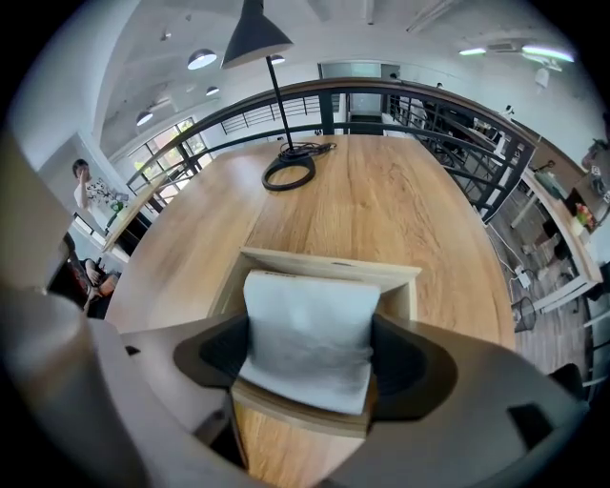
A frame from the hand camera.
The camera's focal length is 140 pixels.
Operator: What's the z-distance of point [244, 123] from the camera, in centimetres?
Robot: 529 cm.
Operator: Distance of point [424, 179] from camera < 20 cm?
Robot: Nope.
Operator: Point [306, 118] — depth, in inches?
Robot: 190 in.
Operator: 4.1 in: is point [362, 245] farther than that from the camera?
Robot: Yep.
